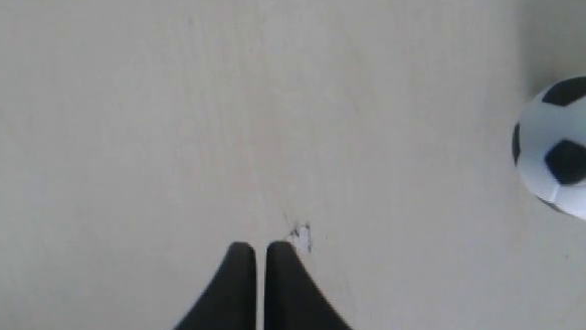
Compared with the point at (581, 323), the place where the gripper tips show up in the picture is higher.
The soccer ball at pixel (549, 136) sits 7 cm from the gripper's fingertips.
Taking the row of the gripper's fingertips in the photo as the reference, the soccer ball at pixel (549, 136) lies above it.
